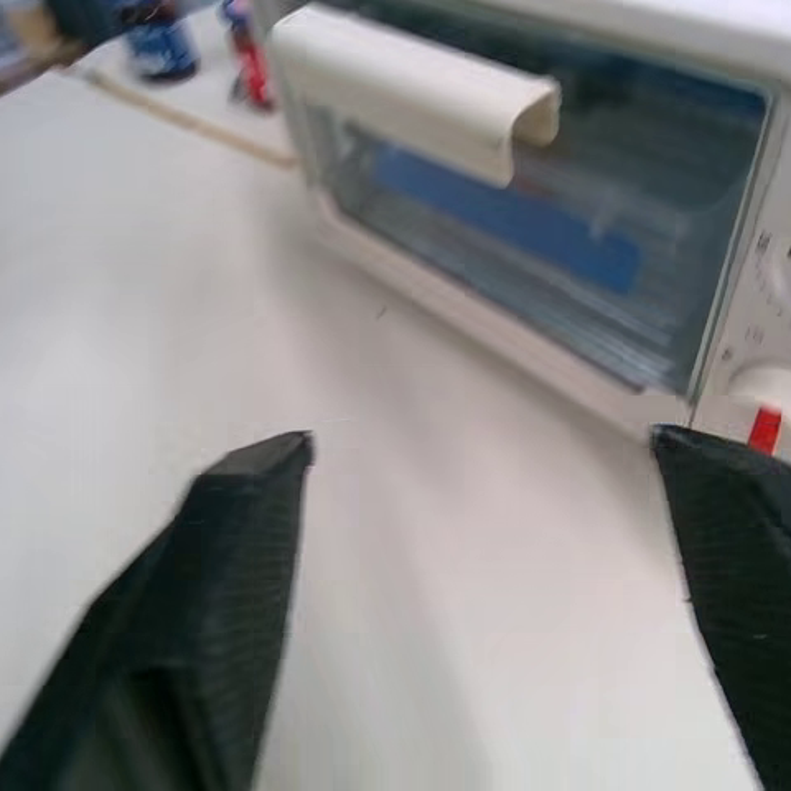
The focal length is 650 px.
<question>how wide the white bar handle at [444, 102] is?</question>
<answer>3.4 cm wide.</answer>
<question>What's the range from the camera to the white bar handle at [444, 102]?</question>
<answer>About 20.3 cm.</answer>
